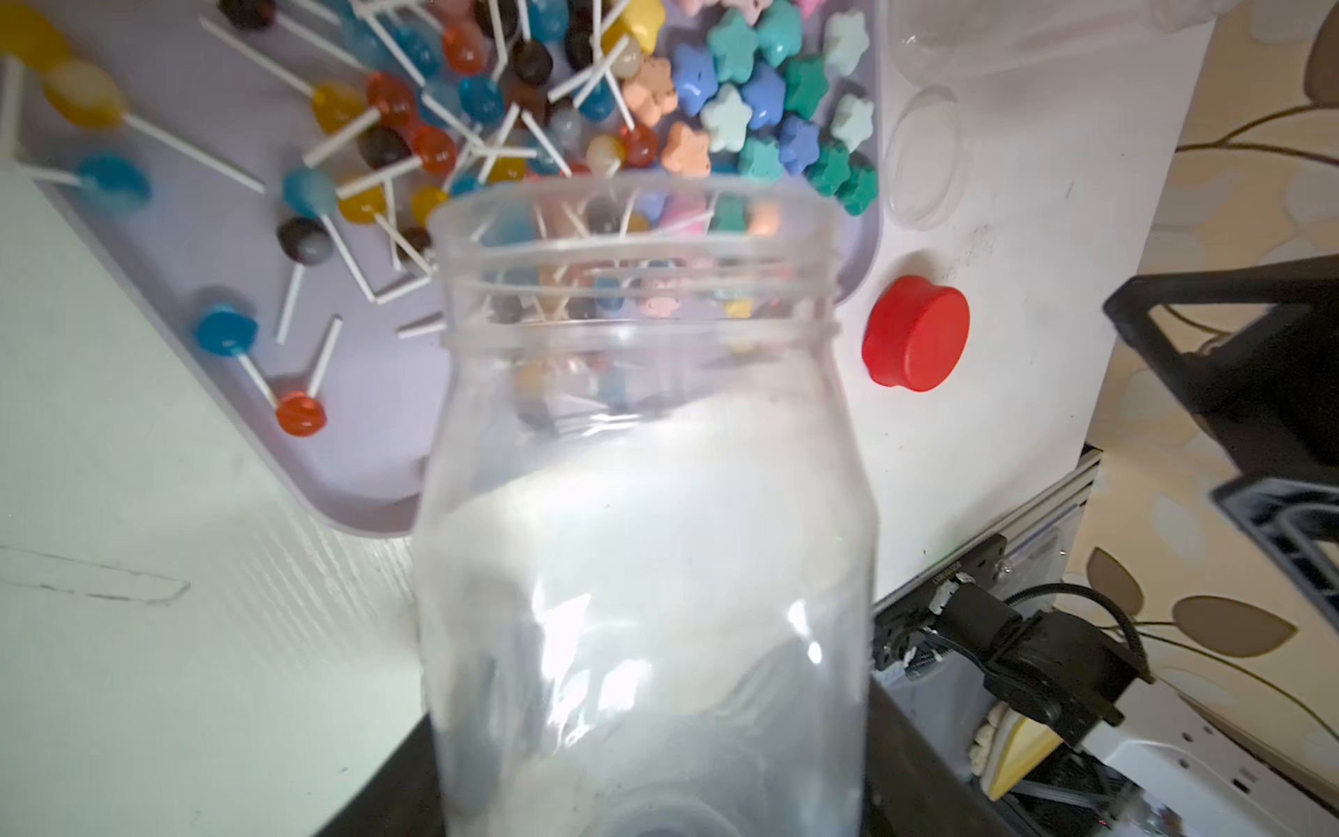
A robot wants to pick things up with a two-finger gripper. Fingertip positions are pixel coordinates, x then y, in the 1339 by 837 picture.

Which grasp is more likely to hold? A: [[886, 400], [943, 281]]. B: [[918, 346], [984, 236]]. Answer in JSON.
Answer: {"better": "A", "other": "finger_hits_object"}

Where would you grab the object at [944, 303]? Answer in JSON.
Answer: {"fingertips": [[882, 400], [931, 262]]}

